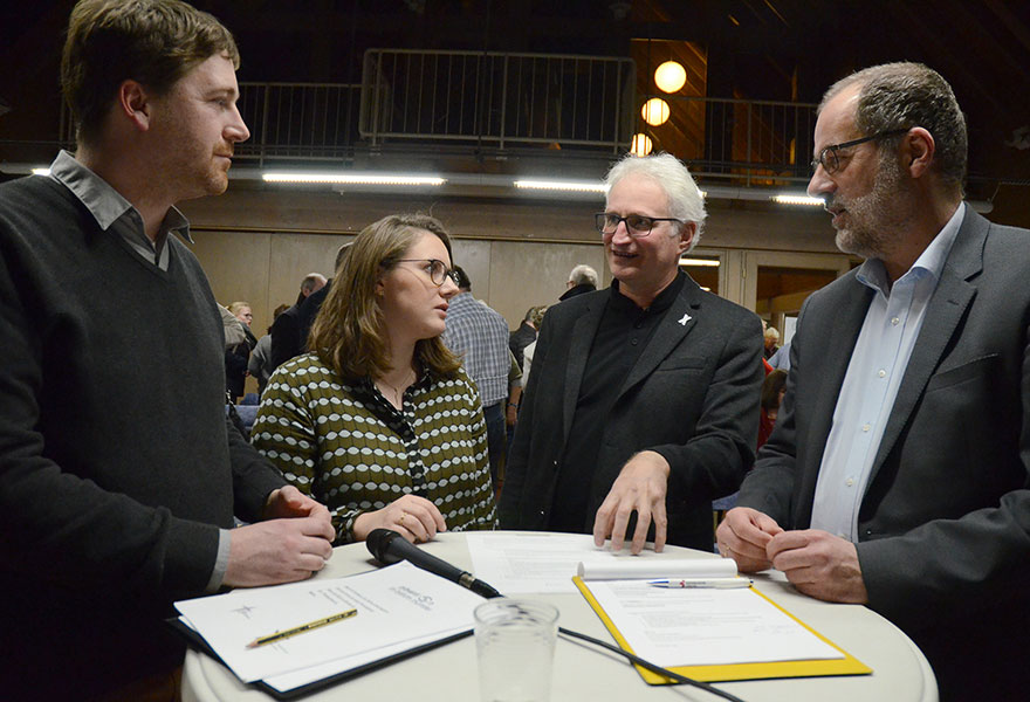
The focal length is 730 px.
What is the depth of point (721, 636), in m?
0.92
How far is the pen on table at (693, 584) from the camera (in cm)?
124.3
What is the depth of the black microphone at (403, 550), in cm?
131.4
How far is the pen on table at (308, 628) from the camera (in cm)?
95.6
